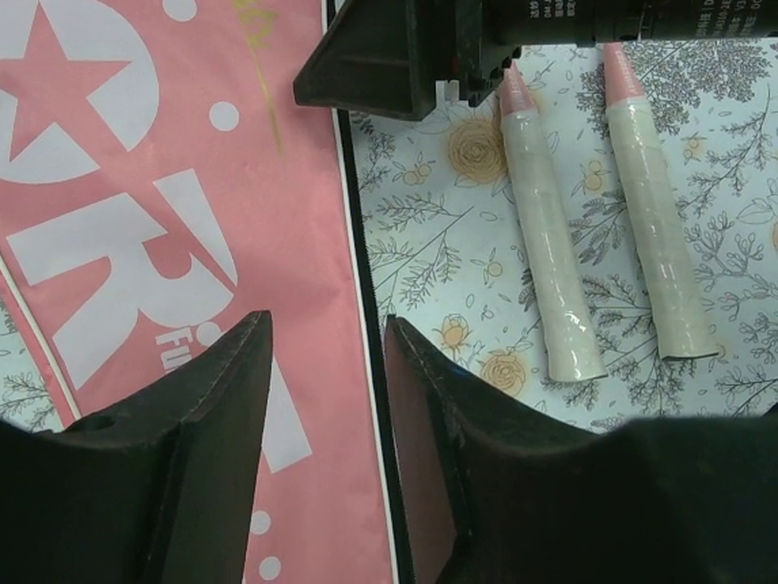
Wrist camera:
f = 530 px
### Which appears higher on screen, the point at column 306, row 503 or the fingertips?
the fingertips

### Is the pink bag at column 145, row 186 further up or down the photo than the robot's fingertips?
up

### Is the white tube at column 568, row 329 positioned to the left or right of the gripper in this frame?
right

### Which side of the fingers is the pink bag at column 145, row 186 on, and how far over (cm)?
9.5 centimeters to the left

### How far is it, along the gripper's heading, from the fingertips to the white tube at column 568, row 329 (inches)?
3.3 inches

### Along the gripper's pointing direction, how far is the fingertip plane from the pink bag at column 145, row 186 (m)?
0.121 meters

